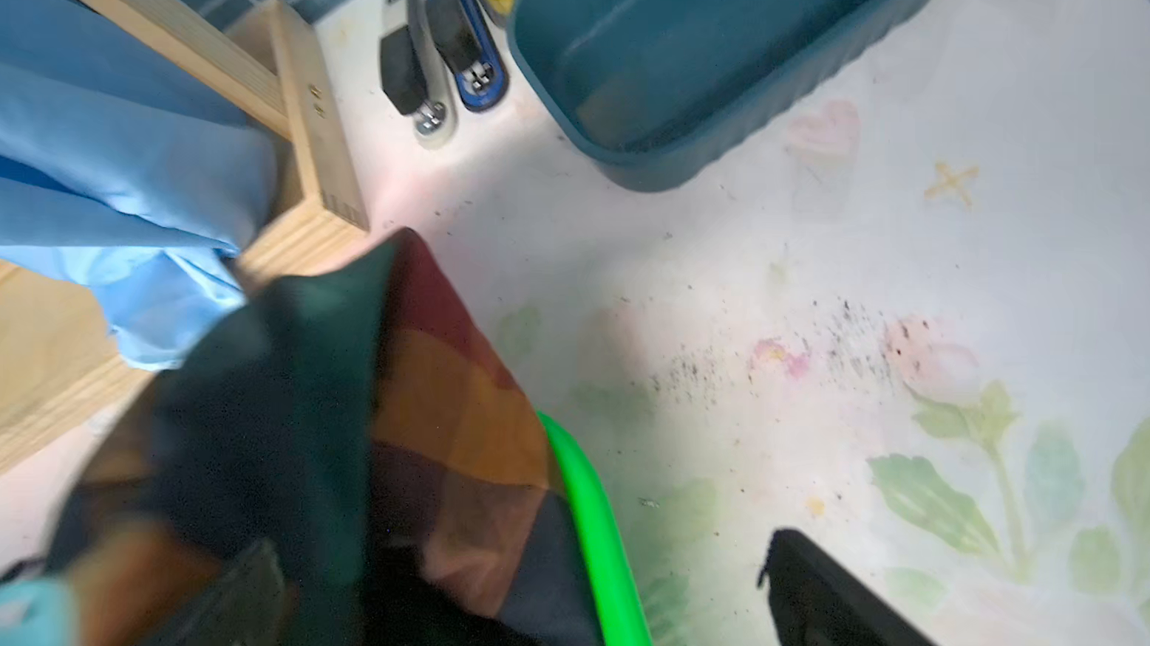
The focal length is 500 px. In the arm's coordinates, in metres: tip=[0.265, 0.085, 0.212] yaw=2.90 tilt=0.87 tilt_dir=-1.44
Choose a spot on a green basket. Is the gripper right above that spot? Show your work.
Green basket: at (612, 582)
Spot straight below the gripper: (663, 491)
Error right in the picture ~ -0.006 m
Error up in the picture ~ -0.024 m
Picture right, in the arm's axes = (cos(yaw), sin(yaw)) = (cos(2.90), sin(2.90)) = (-0.971, 0.239)
Picture up, in the arm's axes = (-sin(yaw), cos(yaw)) = (-0.239, -0.971)
Move = error right * picture right + error up * picture up = -0.006 * (-0.971, 0.239) + (-0.024) * (-0.239, -0.971) = (0.012, 0.022) m
Goal = tip + move = (0.265, 0.085) + (0.012, 0.022) = (0.277, 0.107) m
Length of the move = sqrt(0.012**2 + 0.022**2) = 0.025 m
Lined up (within 0.02 m)? 0.025 >= 0.02, so no
